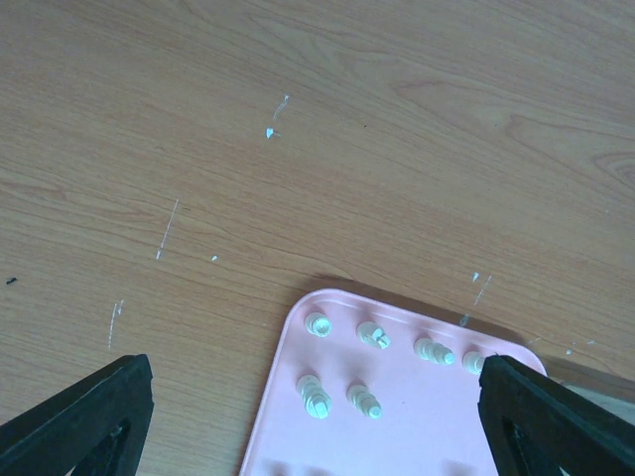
The pink tray at (437, 417) lies at a distance from the surface at (33, 380) of about 29.3 cm.
In camera coordinates, the pink tray at (437, 417) has a depth of 30.2 cm.
Straight-line distance, the surface at (402, 253) to the surface at (99, 102): 26.0 cm.
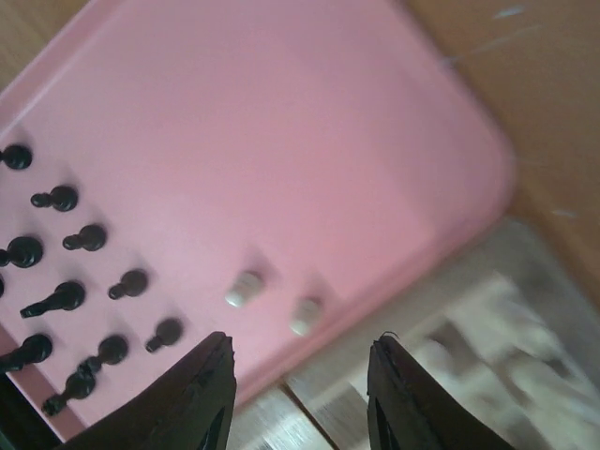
The plain pink rectangular tray at (281, 141) lies at a distance from the surface at (303, 161) of about 1.6 cm.
In camera coordinates, the plain pink rectangular tray at (281, 141) has a depth of 20.1 cm.
Straight-line distance, the surface at (538, 245) to the surface at (229, 79): 17.8 cm.
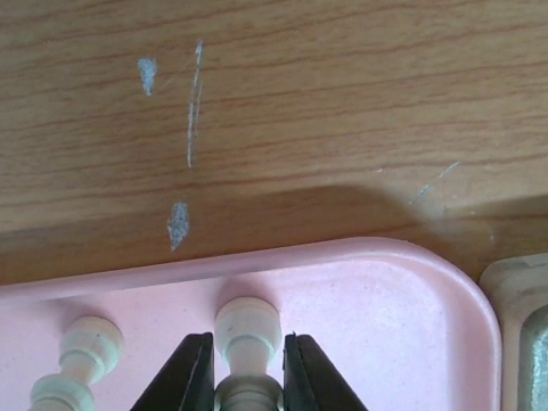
The pink tray at (400, 325) lies at a distance from the surface at (441, 103) of about 6.0 cm.
In camera coordinates, the surface at (441, 103) has a depth of 10.8 cm.
Straight-line distance, the surface at (215, 214) to the surface at (293, 5): 5.4 cm.
